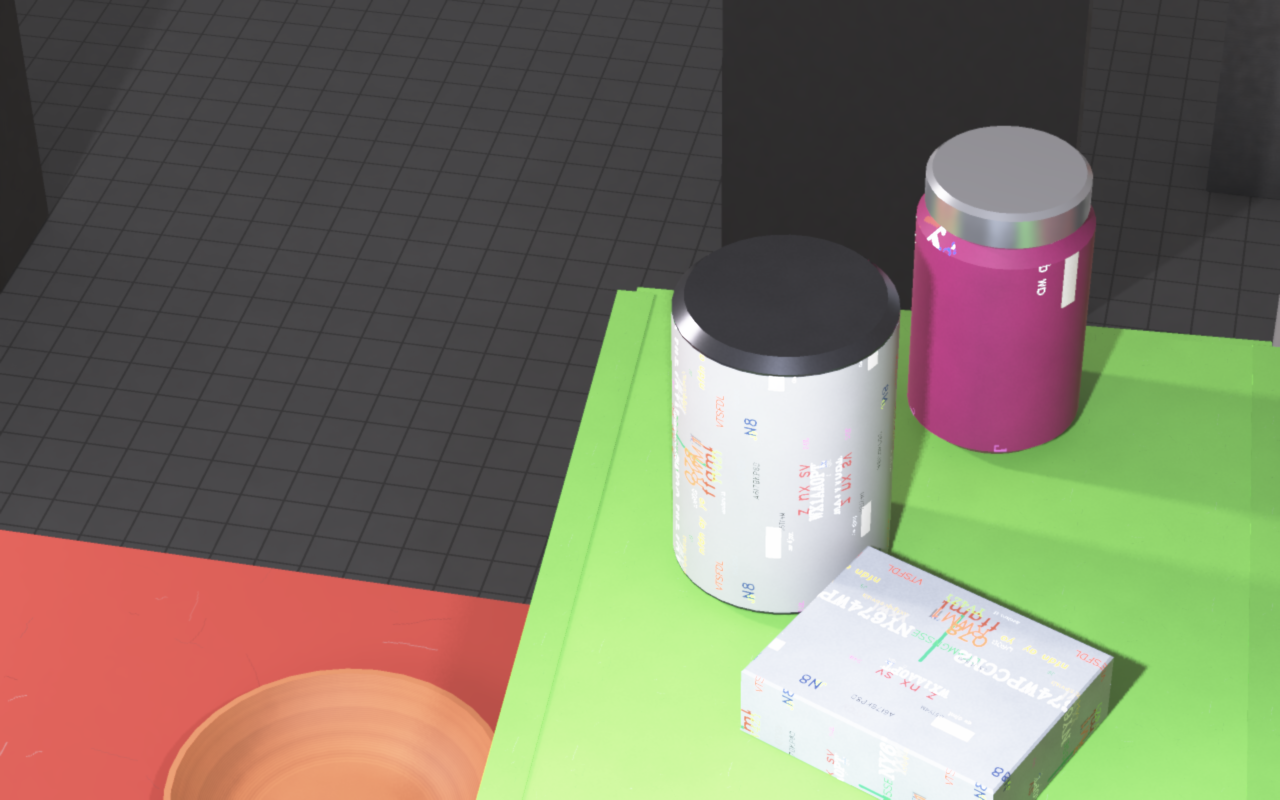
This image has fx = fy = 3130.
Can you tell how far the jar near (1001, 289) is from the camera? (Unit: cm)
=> approximately 106 centimetres
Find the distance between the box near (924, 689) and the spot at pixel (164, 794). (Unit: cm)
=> approximately 48 centimetres
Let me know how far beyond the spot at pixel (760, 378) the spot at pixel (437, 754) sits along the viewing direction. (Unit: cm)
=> approximately 41 centimetres
